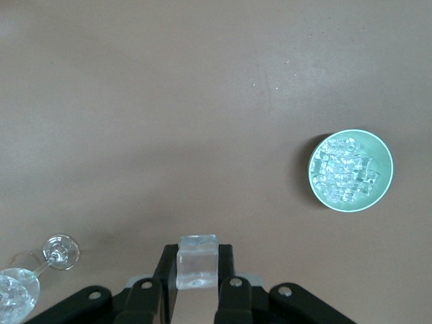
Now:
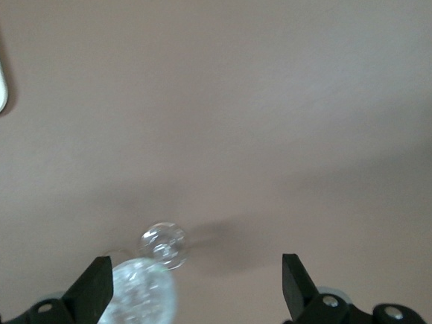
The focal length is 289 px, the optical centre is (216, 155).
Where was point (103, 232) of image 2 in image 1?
[14, 239]
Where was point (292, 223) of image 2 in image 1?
[157, 241]
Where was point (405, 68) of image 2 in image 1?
[247, 128]
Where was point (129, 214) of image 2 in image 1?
[34, 227]
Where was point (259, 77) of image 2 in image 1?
[132, 129]
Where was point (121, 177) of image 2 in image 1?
[27, 199]
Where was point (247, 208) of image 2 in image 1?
[123, 228]
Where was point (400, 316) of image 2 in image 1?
on the gripper
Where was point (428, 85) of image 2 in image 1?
[265, 142]
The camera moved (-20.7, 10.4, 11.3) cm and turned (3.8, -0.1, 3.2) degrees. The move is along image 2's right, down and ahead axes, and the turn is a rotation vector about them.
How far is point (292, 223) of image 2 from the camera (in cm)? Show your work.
In image 1: (157, 241)
Lens distortion: small
Without the rotation = (157, 241) rotated by (-3.8, 0.1, -3.2) degrees = (162, 266)
Shift in x = 162 - 292 = -130 px
Pixels from centre = 162 - 216 = -54 px
Depth = (focal length × move right - pixels from centre × move ahead) / shift = (289 × (-20.7) - (-54) × 11.3) / (-130) = (-5982.3 - (-610.2)) / (-130) = -5372.1 / (-130) = 41.3 cm
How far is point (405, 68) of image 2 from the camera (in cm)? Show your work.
In image 1: (247, 128)
Lens distortion: small
Without the rotation = (247, 128) rotated by (-3.8, 0.1, -3.2) degrees = (246, 146)
Shift in x = 246 - 405 = -159 px
Pixels from centre = 246 - 216 = 30 px
Depth = (focal length × move right - pixels from centre × move ahead) / shift = (289 × (-20.7) - 30 × 11.3) / (-159) = (-5982.3 - 339) / (-159) = -6321.3 / (-159) = 39.8 cm
